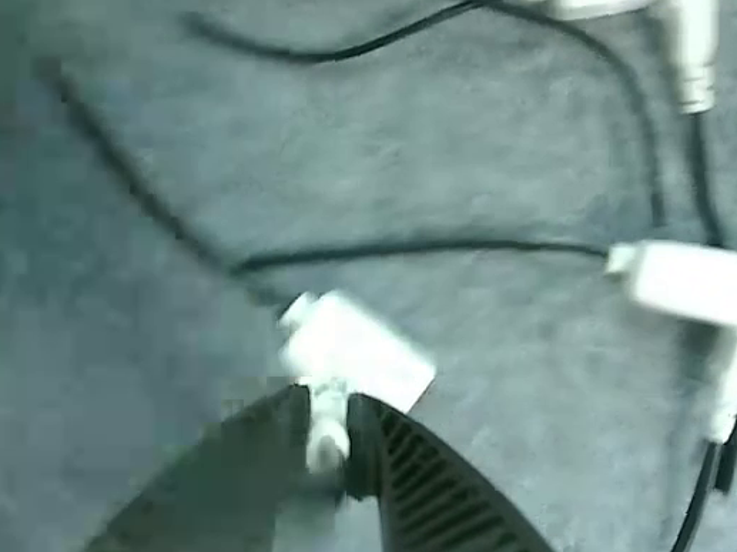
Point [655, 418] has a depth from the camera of 8.9 inches.
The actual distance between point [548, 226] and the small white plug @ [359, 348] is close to 3.1 inches.
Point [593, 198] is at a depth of 8.8 inches.
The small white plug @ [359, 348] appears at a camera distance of 8.7 inches.
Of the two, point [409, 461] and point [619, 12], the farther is point [619, 12].
